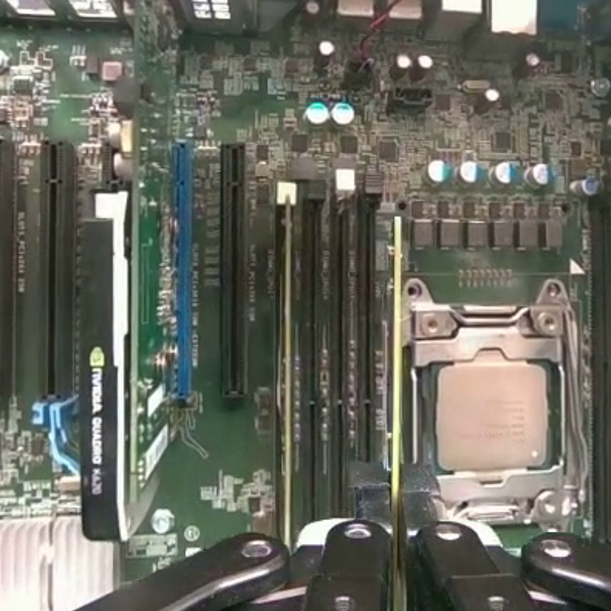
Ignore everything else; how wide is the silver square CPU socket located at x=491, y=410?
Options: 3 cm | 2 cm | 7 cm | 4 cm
4 cm
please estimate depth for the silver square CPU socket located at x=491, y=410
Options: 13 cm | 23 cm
23 cm
